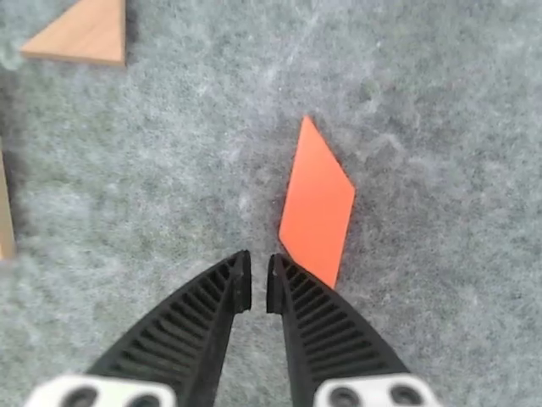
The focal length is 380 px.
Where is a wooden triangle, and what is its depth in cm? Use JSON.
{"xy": [85, 34], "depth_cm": 13.8}
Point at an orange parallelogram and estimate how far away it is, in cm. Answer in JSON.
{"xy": [318, 203], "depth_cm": 14.7}
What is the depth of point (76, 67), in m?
0.15
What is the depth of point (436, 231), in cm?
16.1
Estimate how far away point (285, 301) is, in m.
0.11
